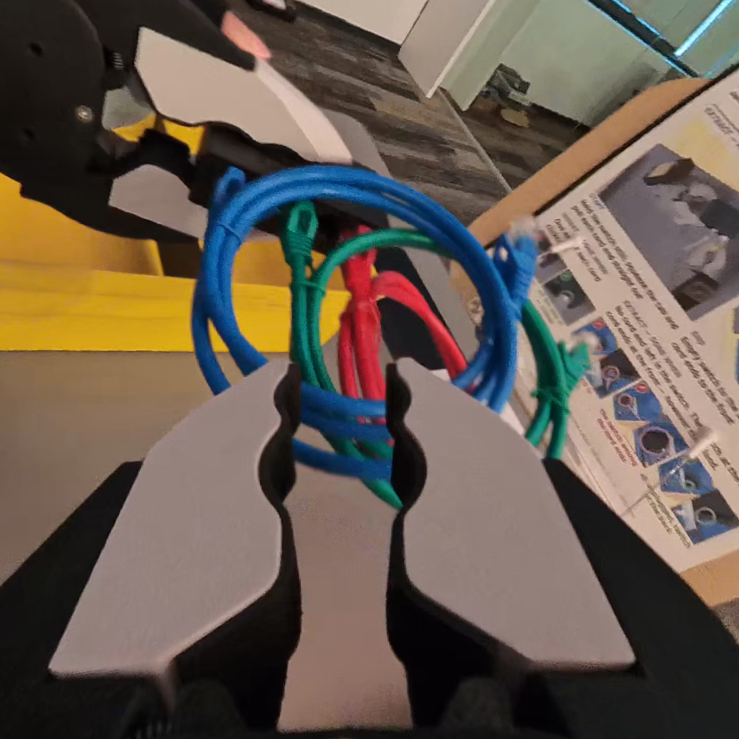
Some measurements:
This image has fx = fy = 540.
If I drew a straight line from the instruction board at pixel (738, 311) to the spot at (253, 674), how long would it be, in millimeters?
about 412 mm
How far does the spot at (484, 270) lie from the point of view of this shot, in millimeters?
about 205 mm
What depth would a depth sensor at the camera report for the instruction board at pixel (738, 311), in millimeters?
about 377 mm
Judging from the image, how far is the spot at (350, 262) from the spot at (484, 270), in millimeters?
about 54 mm
